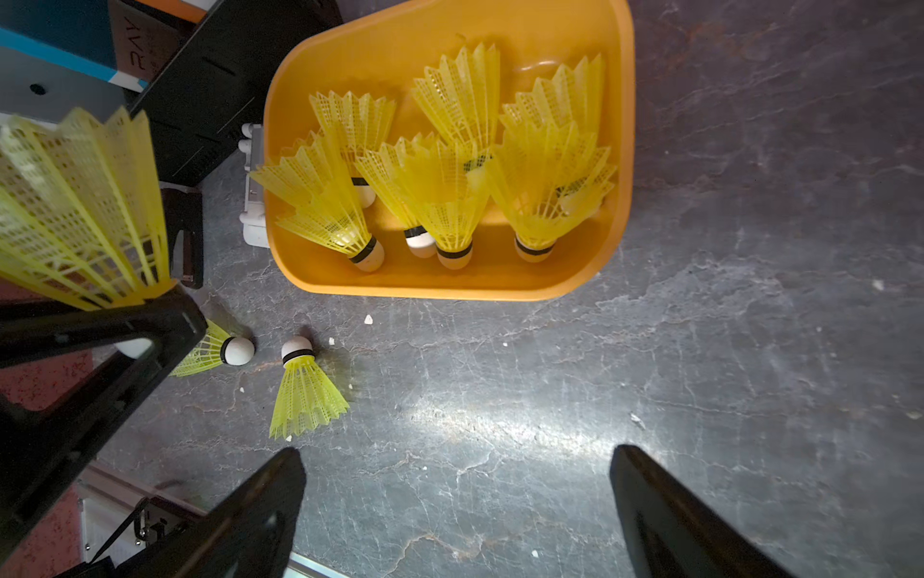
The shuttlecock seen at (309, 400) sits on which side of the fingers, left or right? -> Left.
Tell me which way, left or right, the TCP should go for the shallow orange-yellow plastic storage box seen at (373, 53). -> Left.
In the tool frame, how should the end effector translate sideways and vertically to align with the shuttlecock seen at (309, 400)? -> Left: 5.2 in, down: 5.0 in.
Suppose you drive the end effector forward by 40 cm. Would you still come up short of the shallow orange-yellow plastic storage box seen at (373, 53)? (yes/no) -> No.
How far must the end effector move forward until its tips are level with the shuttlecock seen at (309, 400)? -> 5.9 in.
